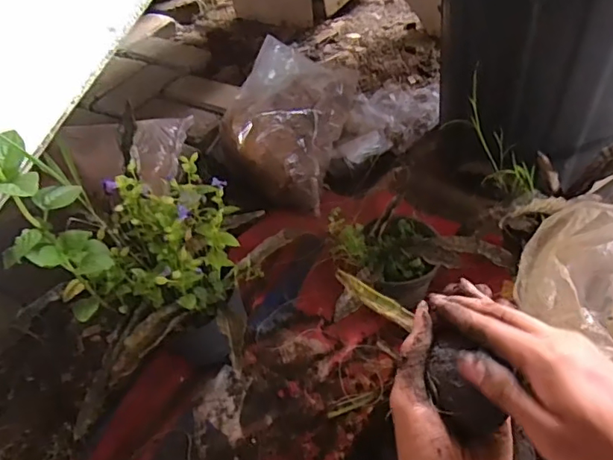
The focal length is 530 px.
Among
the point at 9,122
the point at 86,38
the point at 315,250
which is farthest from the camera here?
the point at 315,250

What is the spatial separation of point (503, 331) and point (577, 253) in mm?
447

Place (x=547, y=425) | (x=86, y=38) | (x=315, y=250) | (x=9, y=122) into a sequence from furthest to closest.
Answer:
(x=315, y=250), (x=86, y=38), (x=9, y=122), (x=547, y=425)

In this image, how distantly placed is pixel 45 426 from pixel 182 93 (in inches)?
28.95

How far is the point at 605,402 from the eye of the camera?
260mm

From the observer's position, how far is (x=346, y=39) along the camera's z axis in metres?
1.39

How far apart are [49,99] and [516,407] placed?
553 millimetres

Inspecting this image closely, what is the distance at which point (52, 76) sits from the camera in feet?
1.94

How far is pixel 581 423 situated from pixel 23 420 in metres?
0.77

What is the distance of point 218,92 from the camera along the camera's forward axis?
119.6 centimetres

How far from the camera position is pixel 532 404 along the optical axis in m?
0.27

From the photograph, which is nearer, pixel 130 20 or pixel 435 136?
pixel 130 20

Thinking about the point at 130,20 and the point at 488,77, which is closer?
the point at 130,20

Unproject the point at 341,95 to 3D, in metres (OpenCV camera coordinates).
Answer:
(0.070, -0.262, 1.020)

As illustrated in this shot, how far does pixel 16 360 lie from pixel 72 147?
376 mm

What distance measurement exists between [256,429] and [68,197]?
37.7cm

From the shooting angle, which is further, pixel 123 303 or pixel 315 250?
pixel 315 250

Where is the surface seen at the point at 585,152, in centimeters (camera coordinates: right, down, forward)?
(44.7, -12.4, 82.0)

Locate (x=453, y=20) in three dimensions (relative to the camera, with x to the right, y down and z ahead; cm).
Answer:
(23.5, -33.5, 82.6)

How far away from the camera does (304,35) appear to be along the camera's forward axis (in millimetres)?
1416

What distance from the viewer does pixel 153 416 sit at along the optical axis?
748 millimetres

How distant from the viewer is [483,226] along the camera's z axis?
0.78 m

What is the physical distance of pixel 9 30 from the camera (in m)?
0.57
